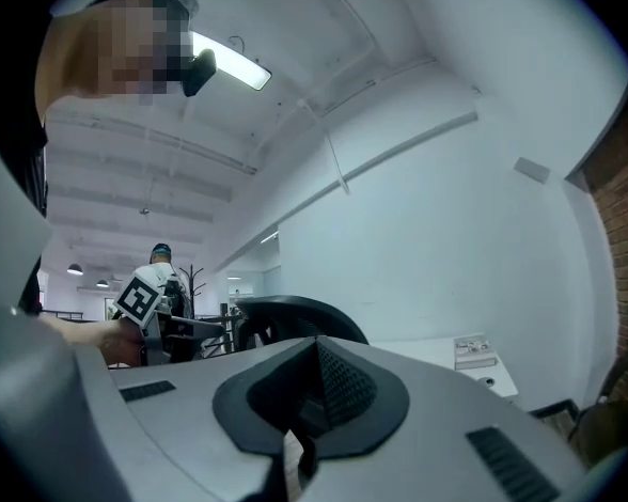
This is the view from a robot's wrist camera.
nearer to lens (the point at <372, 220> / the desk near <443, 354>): The desk near <443, 354>
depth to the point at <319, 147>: 167 centimetres
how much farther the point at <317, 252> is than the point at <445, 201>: 70 centimetres
